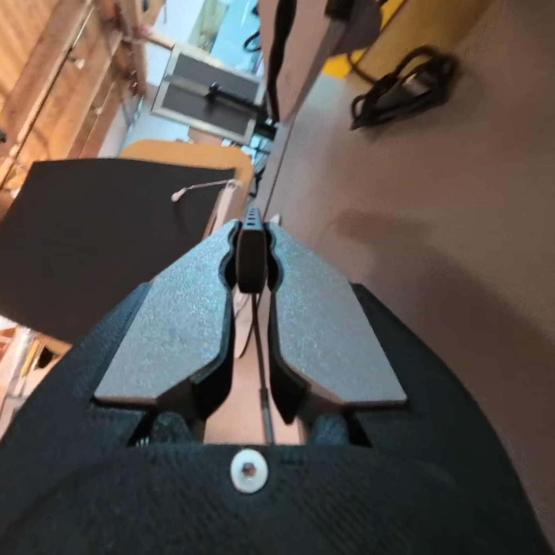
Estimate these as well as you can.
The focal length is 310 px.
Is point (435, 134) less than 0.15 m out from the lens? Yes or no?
No
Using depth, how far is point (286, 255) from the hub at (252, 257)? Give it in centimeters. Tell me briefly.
Measured in 3D, the distance from point (286, 255) to the hub at (252, 257) is 1.5 cm.
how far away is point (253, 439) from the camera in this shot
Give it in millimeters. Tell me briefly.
From where the picture was taken, point (253, 439) is about 312 mm away.
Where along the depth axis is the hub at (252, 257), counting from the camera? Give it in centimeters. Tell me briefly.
Relative to the camera, the hub at (252, 257) sits at a depth of 9.8 cm.
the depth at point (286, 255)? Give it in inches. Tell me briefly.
The camera sees point (286, 255) at a depth of 4.2 in.
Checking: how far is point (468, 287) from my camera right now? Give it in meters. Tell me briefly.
The depth of point (468, 287) is 0.143 m.
